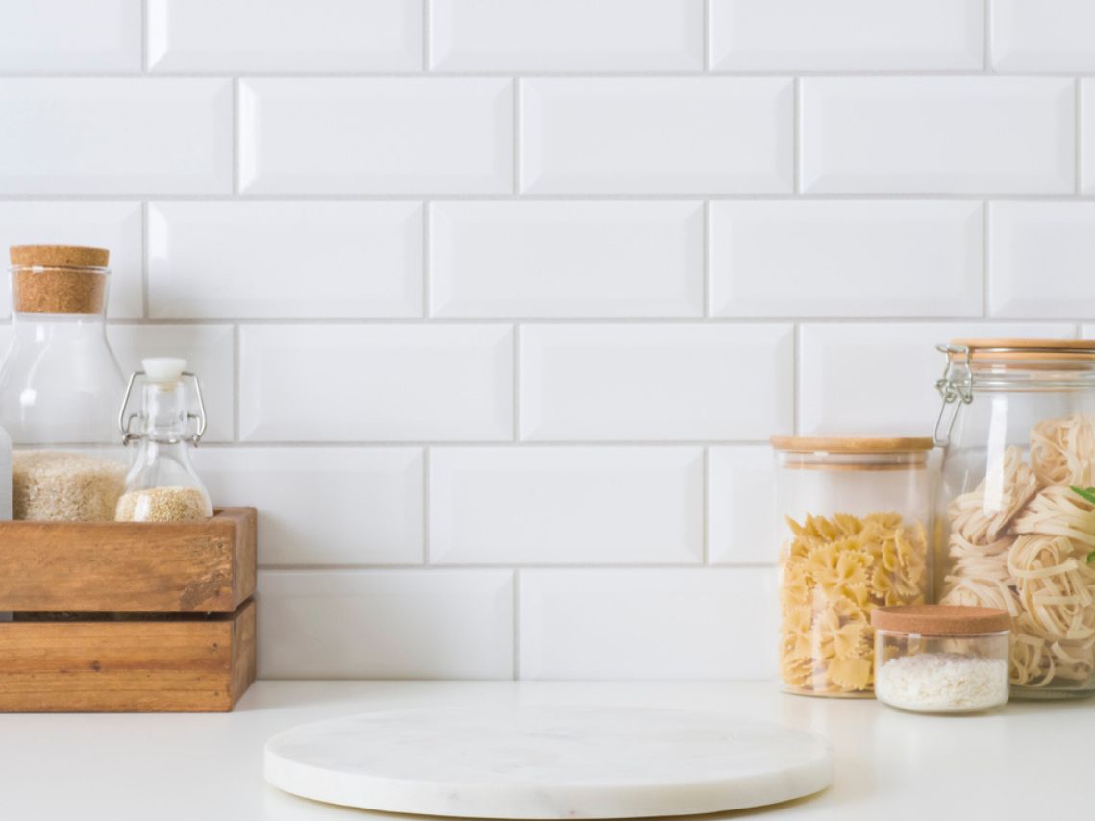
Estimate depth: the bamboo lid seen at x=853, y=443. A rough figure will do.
Roughly 1.2 meters from the viewpoint.

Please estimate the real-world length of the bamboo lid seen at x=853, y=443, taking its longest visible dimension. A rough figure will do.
I make the bamboo lid seen at x=853, y=443 about 0.1 meters.

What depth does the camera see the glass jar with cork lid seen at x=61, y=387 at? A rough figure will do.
It's 1.2 meters away.

